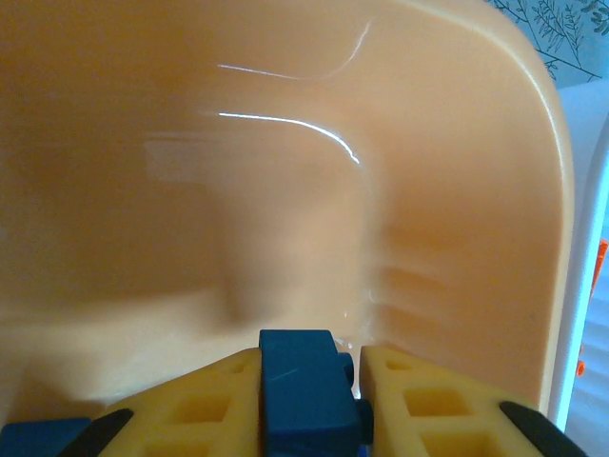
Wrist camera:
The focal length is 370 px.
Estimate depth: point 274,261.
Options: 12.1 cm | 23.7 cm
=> 12.1 cm
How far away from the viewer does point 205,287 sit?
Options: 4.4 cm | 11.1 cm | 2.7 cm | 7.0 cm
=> 11.1 cm
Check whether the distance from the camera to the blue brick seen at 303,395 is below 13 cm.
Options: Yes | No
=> Yes
